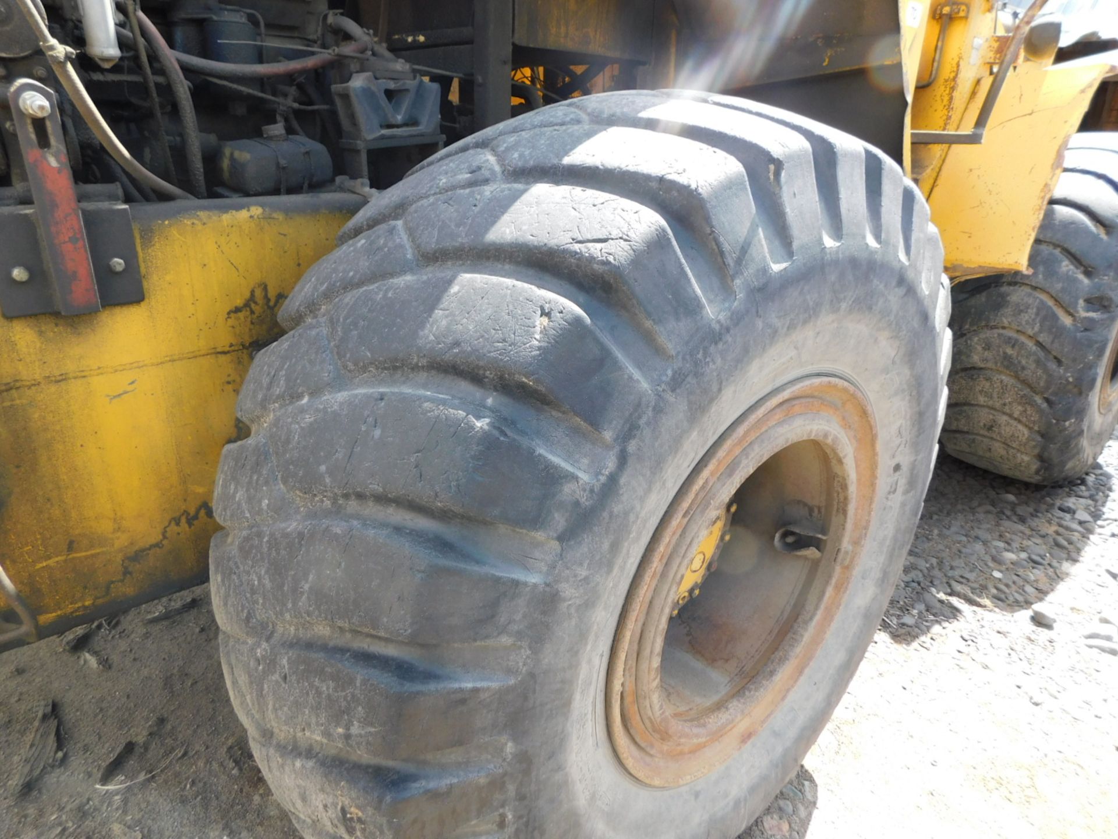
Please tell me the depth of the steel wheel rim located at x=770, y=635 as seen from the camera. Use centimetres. 173.5 centimetres.
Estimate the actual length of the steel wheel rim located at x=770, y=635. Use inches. 26.0 inches.
